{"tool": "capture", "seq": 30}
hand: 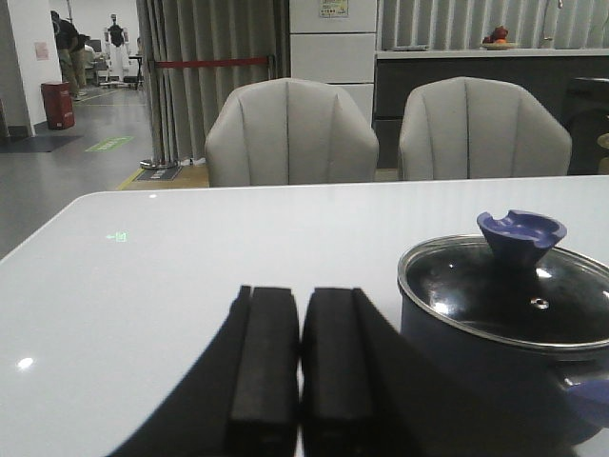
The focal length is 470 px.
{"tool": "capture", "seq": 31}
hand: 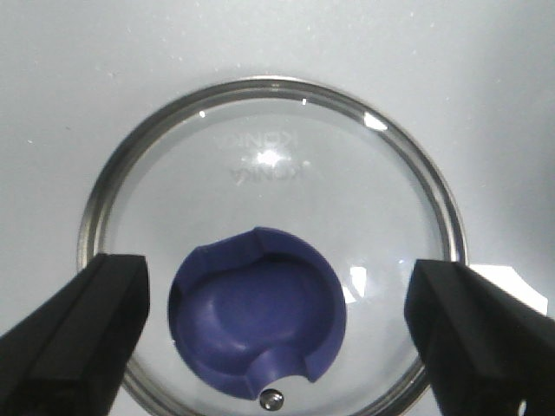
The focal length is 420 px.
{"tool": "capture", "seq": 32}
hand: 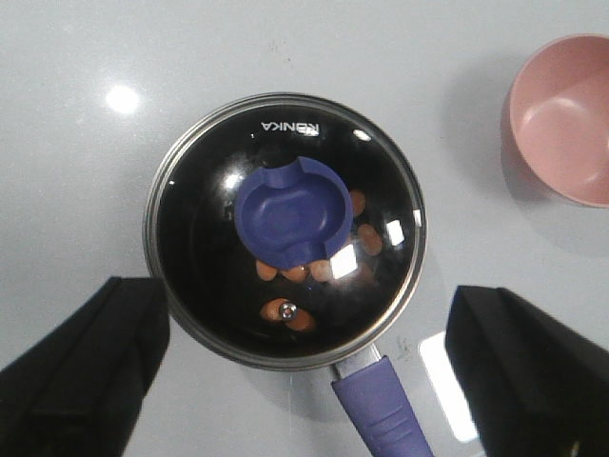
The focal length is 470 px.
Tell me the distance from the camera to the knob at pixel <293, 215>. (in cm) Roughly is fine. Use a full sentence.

The distance from the camera to the knob at pixel <293, 215> comes out to 25 centimetres.

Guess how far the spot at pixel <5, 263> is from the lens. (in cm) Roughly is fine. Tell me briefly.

The depth of the spot at pixel <5, 263> is 35 centimetres.

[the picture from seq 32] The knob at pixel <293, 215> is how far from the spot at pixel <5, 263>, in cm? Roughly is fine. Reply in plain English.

Straight-line distance, the spot at pixel <5, 263> to the knob at pixel <293, 215>: 25 centimetres.

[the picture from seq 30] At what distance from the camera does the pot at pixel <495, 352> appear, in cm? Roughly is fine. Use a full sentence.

Looking through the camera, the pot at pixel <495, 352> is about 29 centimetres away.

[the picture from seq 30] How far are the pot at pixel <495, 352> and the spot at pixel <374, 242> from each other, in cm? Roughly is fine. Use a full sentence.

Measured in 3D, the distance from the pot at pixel <495, 352> to the spot at pixel <374, 242> is 36 centimetres.

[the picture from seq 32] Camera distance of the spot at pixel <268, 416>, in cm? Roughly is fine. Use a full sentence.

The estimated depth of the spot at pixel <268, 416> from the camera is 35 centimetres.

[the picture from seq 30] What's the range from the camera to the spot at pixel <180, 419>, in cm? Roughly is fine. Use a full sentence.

Along the camera's viewing axis, the spot at pixel <180, 419> is 7 centimetres out.

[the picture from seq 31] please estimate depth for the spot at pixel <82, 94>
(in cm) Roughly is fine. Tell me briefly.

The depth of the spot at pixel <82, 94> is 20 centimetres.

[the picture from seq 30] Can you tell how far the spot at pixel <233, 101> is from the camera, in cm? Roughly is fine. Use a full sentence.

The estimated depth of the spot at pixel <233, 101> from the camera is 132 centimetres.

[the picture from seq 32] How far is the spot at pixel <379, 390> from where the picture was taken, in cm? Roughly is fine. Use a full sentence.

The z-distance from the camera to the spot at pixel <379, 390> is 28 centimetres.

